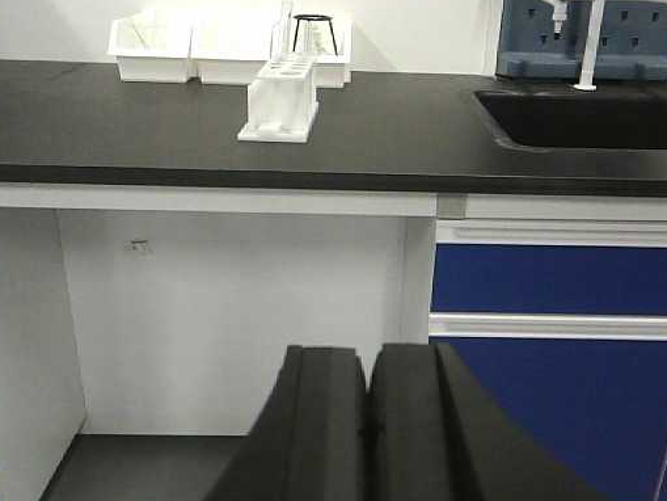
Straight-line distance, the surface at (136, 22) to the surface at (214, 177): 0.690m.
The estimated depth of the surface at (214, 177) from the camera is 0.816m.
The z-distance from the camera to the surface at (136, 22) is 1.336m.
